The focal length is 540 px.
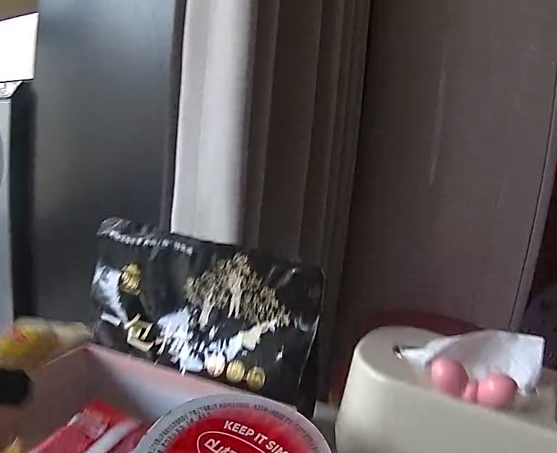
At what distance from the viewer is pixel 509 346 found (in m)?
0.393

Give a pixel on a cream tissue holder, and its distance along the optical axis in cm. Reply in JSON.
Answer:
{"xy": [481, 435], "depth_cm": 33.5}

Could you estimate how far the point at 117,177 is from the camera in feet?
2.225

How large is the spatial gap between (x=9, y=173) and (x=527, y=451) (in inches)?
31.61

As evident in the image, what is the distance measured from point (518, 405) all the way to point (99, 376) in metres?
0.337

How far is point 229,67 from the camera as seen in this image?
0.514 meters

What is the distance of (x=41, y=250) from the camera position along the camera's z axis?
0.821 metres

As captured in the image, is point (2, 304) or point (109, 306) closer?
point (109, 306)

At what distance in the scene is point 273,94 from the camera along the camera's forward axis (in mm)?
565

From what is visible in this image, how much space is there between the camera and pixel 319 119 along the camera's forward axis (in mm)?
682

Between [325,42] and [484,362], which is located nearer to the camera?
[484,362]

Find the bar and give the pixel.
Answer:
[27,345]

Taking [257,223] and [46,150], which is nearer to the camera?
[257,223]

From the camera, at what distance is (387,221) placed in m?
0.833

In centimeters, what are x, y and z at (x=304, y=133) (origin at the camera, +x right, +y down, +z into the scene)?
(3.2, -11.2, 64.3)

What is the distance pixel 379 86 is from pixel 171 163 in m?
0.370

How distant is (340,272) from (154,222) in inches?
12.26

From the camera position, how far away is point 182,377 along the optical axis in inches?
15.47

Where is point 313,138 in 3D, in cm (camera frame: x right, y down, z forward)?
(4.5, -11.2, 67.4)
